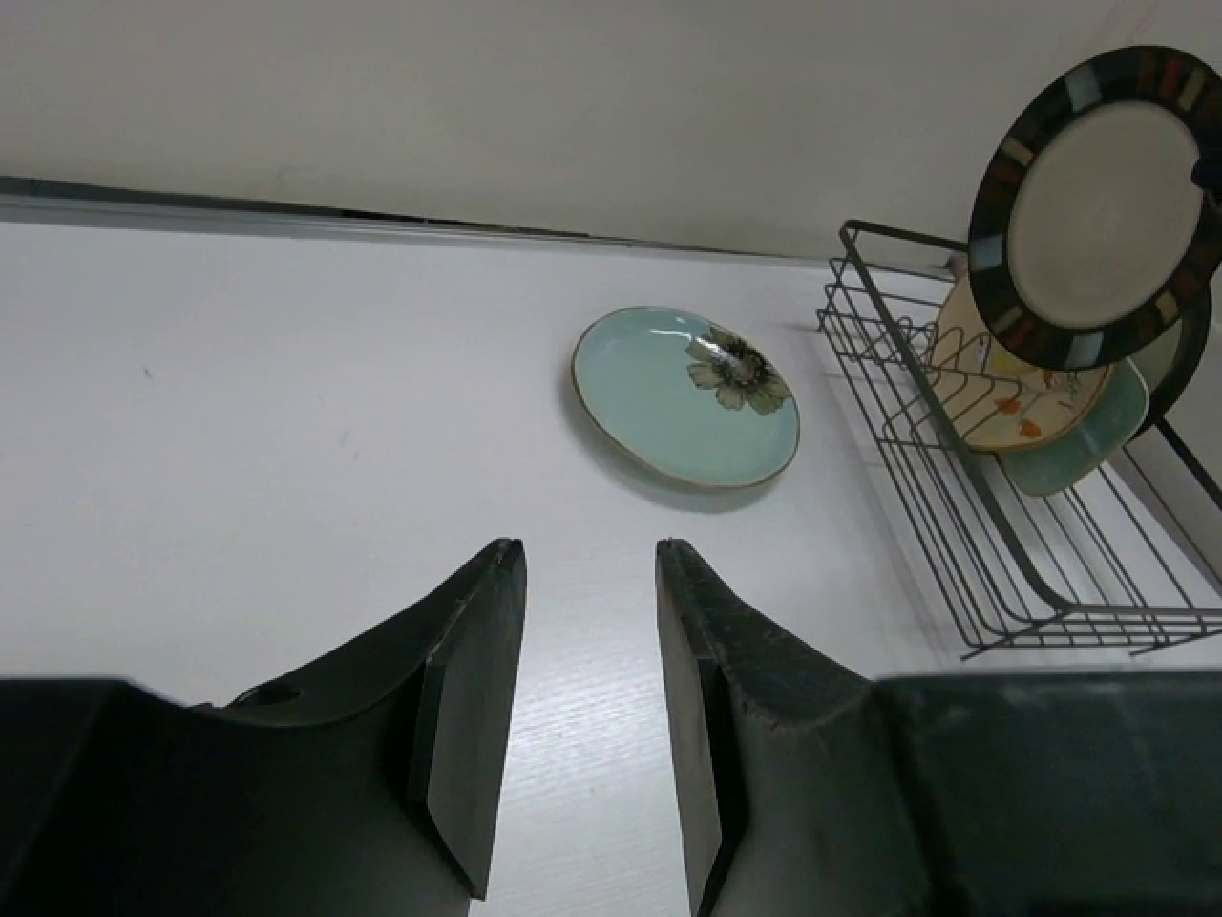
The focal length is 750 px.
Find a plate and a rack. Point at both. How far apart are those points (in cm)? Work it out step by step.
Plate: at (673, 383), depth ≈ 63.4 cm
Rack: at (1075, 568), depth ≈ 65.7 cm
Difference across the image ≈ 39.4 cm
Depth difference = 65.7 - 63.4 = 2.3 cm
Total distance = sqrt(difference across the image^2 + depth difference^2) = sqrt(39.4^2 + 2.3^2) = 39.5 cm
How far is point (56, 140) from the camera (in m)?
0.545
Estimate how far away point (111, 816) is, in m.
0.035
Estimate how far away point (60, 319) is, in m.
0.492
